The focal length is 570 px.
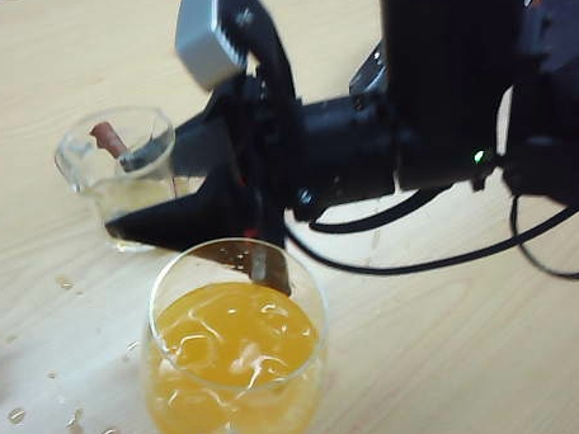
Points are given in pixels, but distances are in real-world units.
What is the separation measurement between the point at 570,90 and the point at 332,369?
24.2 centimetres

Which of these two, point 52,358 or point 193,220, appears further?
point 52,358

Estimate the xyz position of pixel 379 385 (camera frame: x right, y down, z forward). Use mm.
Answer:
(64, 120, 409)

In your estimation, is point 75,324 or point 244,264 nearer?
point 244,264

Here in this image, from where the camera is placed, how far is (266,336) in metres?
0.231

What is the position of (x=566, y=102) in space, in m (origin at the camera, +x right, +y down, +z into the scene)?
(0.120, -0.050, 0.262)

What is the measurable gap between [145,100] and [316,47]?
0.216m

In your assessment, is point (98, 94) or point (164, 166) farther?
point (98, 94)

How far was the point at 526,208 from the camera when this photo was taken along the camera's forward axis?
547 mm

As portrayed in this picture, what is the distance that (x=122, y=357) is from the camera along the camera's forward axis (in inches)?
15.60

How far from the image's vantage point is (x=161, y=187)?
308mm

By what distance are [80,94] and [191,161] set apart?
31.9 cm

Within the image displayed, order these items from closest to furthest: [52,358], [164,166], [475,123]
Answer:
[475,123] < [164,166] < [52,358]

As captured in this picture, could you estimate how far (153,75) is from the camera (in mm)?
609

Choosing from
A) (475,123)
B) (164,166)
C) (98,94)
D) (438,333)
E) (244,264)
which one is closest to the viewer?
(244,264)

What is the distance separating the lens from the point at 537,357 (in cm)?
44.3

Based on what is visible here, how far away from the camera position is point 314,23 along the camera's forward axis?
0.712m

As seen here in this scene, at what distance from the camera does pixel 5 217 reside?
0.464 meters

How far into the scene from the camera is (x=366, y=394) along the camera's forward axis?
40.4cm

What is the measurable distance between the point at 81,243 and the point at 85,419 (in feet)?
0.489

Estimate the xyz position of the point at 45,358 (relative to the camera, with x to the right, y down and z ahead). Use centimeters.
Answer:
(-17.0, 9.8, 38.8)

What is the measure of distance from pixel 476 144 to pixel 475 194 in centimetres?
27.8

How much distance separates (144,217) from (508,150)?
186 mm
